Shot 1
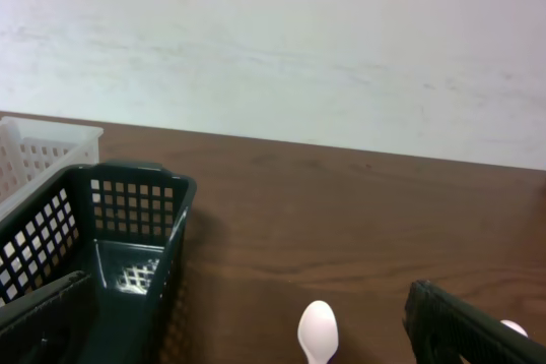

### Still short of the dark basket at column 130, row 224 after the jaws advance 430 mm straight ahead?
no

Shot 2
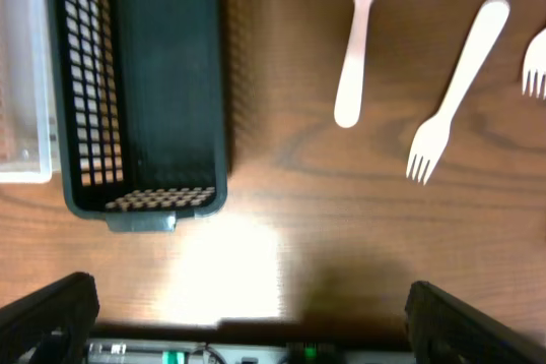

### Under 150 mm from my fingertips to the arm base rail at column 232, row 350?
no

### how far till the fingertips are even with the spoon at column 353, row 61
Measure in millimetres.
241

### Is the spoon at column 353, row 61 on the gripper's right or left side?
right

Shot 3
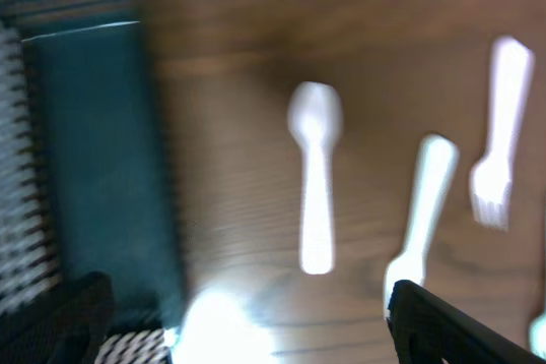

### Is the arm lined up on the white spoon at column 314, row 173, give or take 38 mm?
no

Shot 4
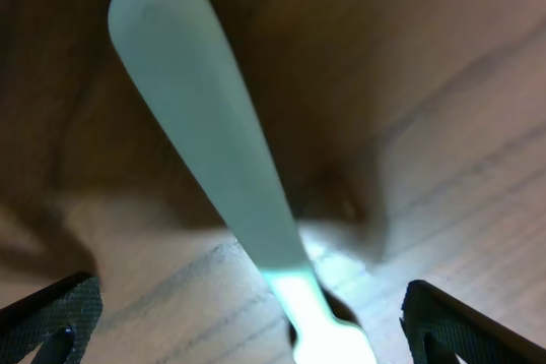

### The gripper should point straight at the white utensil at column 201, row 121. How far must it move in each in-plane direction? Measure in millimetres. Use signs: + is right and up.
[-11, 51]

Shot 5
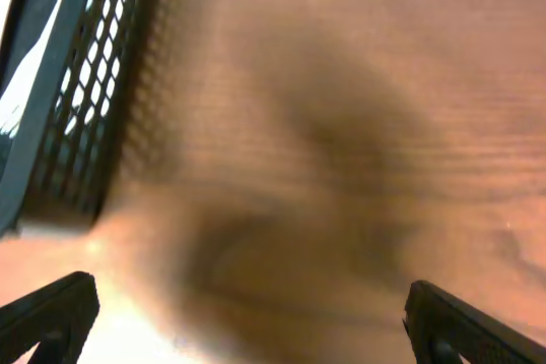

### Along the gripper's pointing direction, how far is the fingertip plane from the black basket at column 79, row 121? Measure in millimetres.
63

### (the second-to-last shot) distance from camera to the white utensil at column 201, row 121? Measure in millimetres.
79

